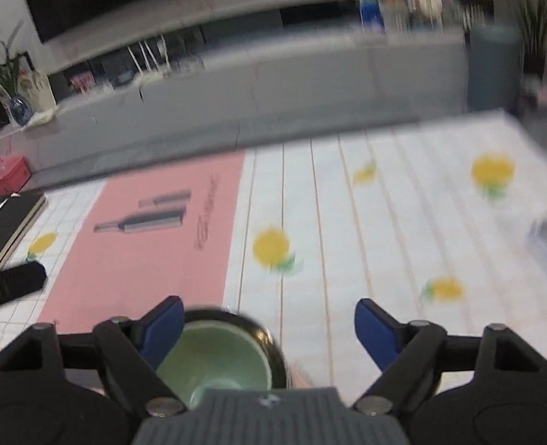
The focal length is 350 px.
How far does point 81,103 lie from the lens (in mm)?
1607

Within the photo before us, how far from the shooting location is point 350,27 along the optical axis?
1568 millimetres

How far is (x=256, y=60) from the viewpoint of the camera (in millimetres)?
1455

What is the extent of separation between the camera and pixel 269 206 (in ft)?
1.740

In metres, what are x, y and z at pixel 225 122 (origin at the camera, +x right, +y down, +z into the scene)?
(-0.230, -0.475, 1.658)

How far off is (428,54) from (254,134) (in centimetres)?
87.8

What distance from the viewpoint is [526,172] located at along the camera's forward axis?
470 millimetres

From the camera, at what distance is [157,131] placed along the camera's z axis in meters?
1.688

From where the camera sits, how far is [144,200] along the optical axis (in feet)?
1.996

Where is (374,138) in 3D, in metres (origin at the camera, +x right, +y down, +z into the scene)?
(0.182, -0.150, 0.615)

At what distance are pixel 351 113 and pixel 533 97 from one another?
2.947 ft

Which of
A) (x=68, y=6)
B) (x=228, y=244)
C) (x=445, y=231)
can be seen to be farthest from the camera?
(x=68, y=6)

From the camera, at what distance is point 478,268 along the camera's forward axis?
37.3cm

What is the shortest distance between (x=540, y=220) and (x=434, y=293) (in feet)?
0.612

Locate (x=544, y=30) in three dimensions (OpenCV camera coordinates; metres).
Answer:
(1.357, -0.948, 1.203)

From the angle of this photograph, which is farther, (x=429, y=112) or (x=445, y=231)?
(x=429, y=112)

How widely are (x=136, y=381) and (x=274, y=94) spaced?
1.613 meters

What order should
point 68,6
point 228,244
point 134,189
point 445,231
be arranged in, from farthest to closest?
point 68,6
point 134,189
point 228,244
point 445,231

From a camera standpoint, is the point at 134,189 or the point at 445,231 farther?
the point at 134,189

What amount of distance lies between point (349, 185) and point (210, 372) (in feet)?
1.188

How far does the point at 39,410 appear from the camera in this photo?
0.158 feet

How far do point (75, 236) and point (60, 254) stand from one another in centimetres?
4.6

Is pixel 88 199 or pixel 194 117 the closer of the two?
pixel 88 199
